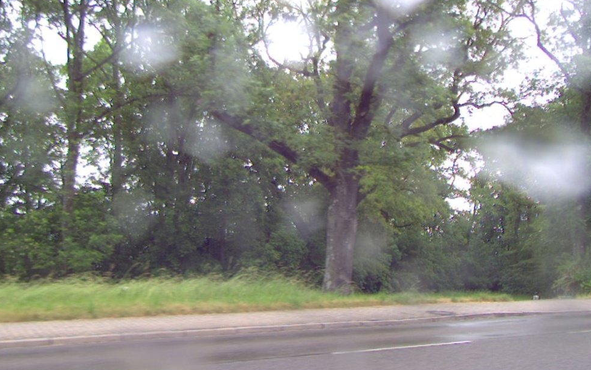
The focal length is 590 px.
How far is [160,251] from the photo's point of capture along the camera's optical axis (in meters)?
32.9

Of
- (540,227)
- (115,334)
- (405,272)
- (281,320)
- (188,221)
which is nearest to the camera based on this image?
(115,334)

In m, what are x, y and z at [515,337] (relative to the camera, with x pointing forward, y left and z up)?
(10.68, -3.89, -2.61)

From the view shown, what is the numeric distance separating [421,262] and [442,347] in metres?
69.8

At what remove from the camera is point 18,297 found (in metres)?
14.2

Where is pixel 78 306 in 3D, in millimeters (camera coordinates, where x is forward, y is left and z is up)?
(12315, 4674, -2492)

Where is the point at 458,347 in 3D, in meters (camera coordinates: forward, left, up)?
(9.45, -2.57, -2.48)

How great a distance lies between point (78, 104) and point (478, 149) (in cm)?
2405

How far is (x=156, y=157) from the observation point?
33.9 meters

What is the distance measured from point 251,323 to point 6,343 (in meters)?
4.74

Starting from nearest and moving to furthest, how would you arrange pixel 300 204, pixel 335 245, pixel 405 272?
pixel 335 245
pixel 300 204
pixel 405 272

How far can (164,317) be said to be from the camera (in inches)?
487

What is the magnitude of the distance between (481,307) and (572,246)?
15487 millimetres

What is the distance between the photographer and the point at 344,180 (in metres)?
20.6

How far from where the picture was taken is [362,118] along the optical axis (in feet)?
70.1

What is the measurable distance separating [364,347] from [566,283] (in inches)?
903

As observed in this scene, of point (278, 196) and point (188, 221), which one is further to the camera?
point (278, 196)

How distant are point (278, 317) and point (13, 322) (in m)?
5.48

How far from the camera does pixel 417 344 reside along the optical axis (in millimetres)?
9683

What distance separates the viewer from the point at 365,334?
11.1 meters

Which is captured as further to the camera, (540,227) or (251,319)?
(540,227)

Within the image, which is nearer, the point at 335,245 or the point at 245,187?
the point at 335,245

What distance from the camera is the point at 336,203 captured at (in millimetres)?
20507
